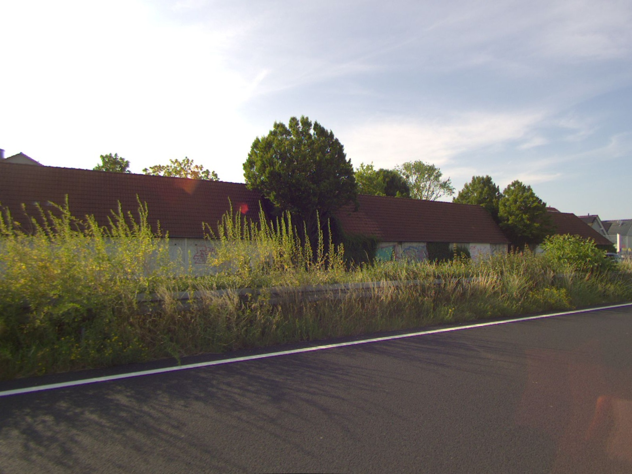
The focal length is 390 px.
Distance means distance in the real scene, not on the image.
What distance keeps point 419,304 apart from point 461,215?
1378 inches

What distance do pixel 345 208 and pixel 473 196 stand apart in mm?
22246

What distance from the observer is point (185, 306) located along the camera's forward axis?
595 cm

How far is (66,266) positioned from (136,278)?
1.47 m

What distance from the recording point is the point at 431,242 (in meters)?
35.6

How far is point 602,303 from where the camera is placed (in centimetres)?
1012

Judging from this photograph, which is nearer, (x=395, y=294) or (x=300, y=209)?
(x=395, y=294)

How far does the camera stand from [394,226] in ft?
111

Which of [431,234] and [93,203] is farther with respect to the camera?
[431,234]

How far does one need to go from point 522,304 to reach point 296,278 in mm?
5522

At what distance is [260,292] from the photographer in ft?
21.1

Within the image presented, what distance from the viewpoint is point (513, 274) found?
31.7ft

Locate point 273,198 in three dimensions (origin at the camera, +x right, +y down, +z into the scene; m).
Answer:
(-2.95, -2.62, 27.23)

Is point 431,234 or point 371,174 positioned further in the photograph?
point 371,174

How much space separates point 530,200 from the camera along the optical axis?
39.8m

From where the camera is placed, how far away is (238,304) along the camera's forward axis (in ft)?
21.1

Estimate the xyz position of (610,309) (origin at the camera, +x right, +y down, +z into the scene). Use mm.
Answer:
(6780, 1619, 9200)

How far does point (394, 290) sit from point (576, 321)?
350 cm

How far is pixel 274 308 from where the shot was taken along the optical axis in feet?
21.7

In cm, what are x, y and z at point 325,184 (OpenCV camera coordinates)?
(60, -326, 2514)

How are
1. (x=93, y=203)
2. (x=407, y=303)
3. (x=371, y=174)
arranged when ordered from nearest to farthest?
(x=407, y=303)
(x=93, y=203)
(x=371, y=174)

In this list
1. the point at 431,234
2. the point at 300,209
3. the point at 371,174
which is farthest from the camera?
the point at 371,174

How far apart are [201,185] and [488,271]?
2175 cm
